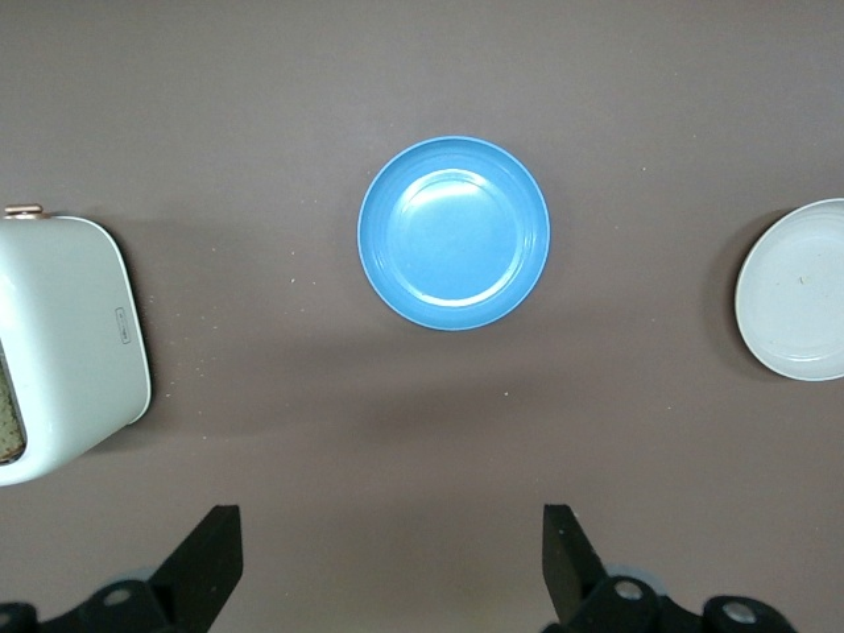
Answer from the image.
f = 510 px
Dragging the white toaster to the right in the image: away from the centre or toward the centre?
toward the centre
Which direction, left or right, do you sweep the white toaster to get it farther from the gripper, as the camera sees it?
left
